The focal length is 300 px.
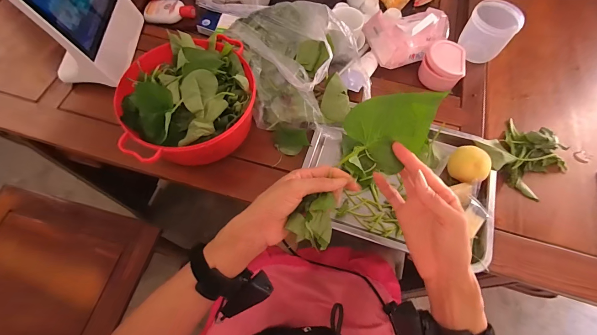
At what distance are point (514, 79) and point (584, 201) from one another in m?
0.265

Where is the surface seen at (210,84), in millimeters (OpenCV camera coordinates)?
(-137, -130, 473)

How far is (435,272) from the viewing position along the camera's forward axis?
341 mm

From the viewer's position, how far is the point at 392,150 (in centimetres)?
35.0

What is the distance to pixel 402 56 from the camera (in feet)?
2.096

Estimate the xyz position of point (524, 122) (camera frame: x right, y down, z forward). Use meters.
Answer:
(0.433, -0.087, 0.582)

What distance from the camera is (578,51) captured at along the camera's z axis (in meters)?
0.660

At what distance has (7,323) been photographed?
655mm

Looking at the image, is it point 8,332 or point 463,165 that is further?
point 8,332

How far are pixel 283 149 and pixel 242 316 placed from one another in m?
0.325

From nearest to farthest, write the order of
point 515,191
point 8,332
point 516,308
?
point 515,191 < point 8,332 < point 516,308

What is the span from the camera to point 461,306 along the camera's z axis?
12.93 inches

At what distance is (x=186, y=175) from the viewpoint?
50.9 centimetres

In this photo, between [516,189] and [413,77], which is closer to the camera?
[516,189]

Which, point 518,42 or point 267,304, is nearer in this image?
point 267,304

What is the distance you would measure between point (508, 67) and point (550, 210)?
311mm

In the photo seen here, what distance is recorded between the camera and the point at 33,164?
1.231 meters

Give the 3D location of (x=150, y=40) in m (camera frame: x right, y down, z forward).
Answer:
(-0.337, -0.290, 0.694)

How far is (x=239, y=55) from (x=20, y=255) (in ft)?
2.247

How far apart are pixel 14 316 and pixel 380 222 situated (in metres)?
0.801

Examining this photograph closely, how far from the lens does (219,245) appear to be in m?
0.358

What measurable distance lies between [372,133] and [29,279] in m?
0.819

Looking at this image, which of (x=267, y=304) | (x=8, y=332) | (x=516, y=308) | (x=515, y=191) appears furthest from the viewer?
(x=516, y=308)
